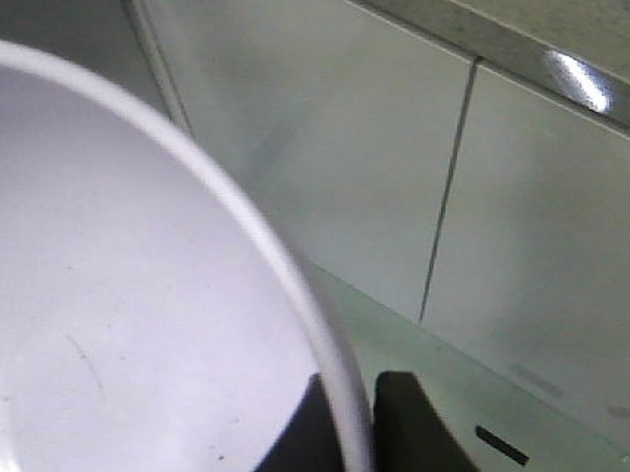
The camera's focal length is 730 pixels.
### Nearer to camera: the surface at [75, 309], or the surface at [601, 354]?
The surface at [75, 309]

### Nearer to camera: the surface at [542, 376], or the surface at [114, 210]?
The surface at [114, 210]

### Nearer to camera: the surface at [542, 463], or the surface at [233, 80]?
The surface at [233, 80]

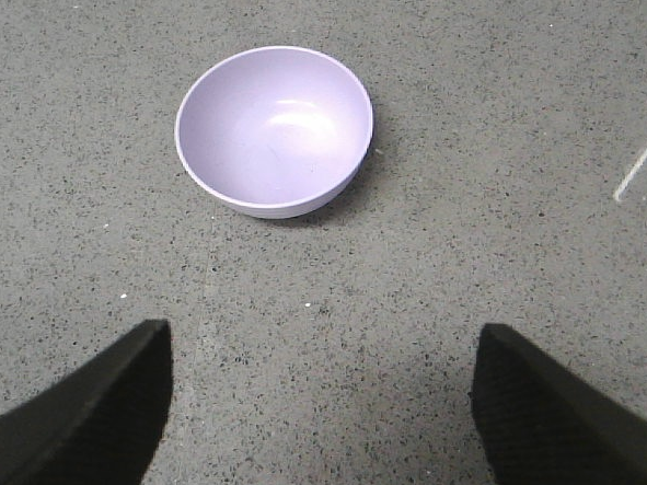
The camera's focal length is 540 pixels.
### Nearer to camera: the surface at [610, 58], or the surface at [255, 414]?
The surface at [255, 414]

